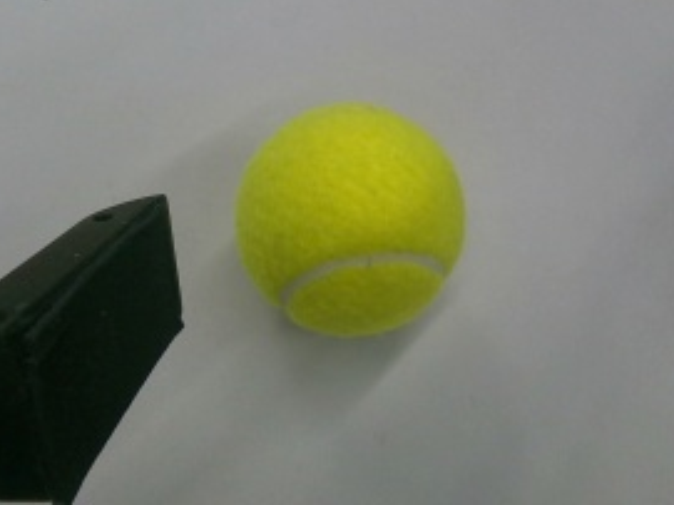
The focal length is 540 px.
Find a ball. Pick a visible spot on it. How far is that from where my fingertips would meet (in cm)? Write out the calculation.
Where the fingertips would meet: at (432, 237), depth ≈ 11.2 cm
Ball: at (351, 217), depth ≈ 12.7 cm
Forward = object depth − fingertip depth = 12.7 − 11.2 = 1.5 cm
Right of the fingertips ≈ -1.7 cm
Down from the fingertips ≈ -0.4 cm
Straight-line distance = √(forward² + right² + down²) = √(1.5² + (-1.7)² + (-0.4)²) = 2.3 cm
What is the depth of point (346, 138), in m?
0.13
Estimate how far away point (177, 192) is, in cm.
18.3
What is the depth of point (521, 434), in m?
0.18
